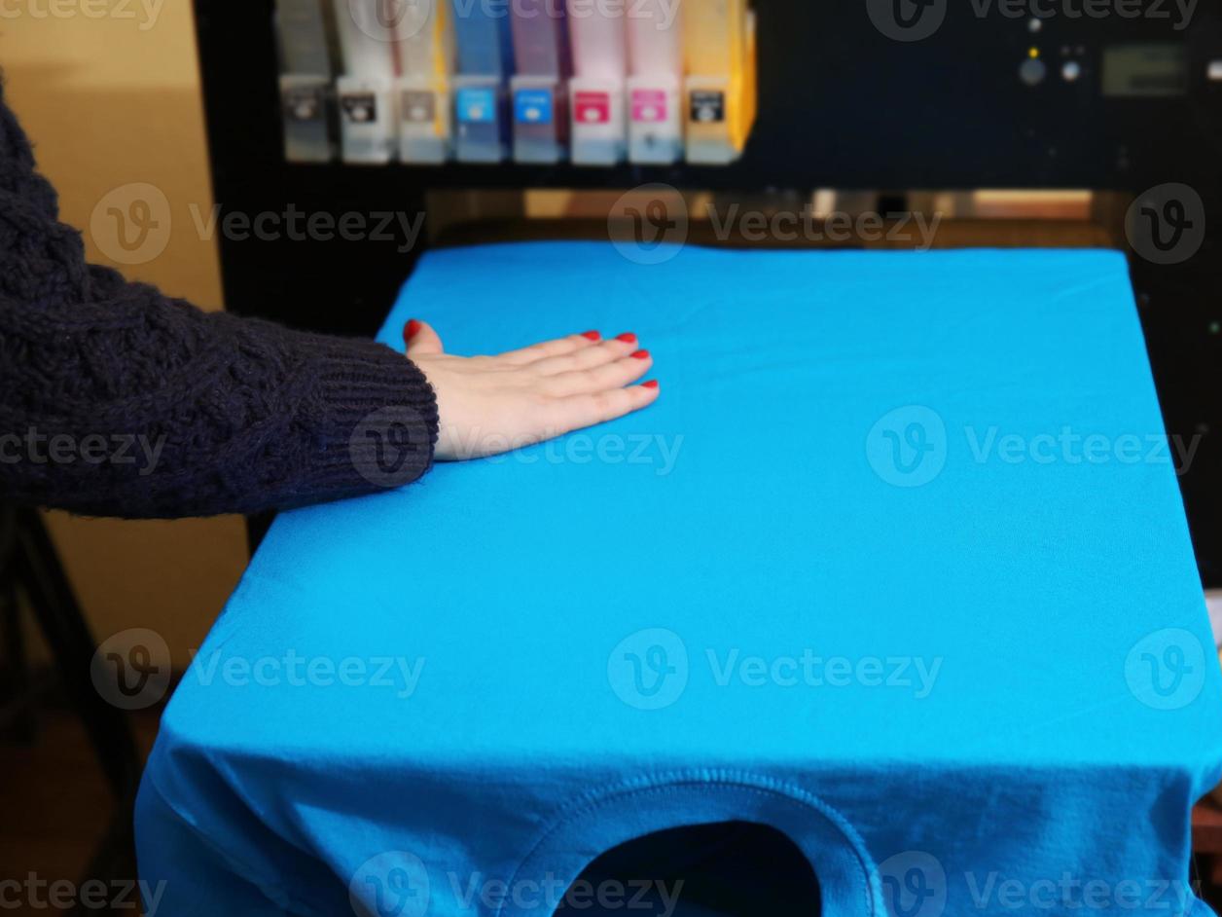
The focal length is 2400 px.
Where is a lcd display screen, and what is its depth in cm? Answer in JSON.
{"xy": [1144, 69], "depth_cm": 174.6}
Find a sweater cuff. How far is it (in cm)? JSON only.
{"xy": [372, 418], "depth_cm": 143.5}
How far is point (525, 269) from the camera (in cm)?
177.4
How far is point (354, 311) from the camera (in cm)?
189.3
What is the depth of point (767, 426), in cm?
152.2
